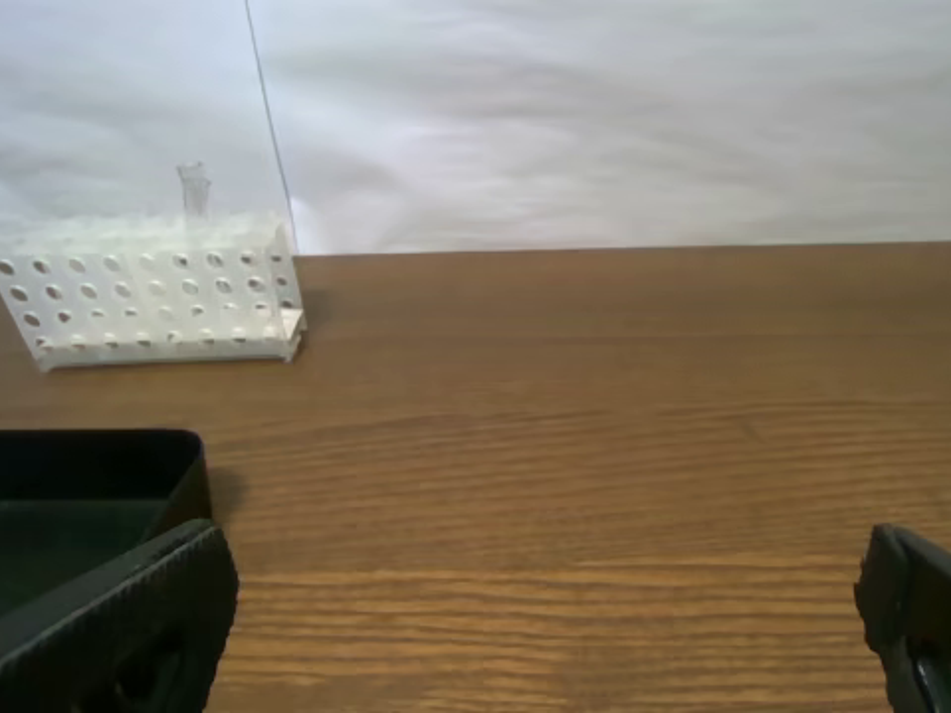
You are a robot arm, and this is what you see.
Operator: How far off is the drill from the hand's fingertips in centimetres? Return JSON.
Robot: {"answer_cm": null}
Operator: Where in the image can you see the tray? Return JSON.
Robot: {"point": [50, 494]}
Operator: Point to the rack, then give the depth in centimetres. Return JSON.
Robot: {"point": [149, 298], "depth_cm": 44.7}
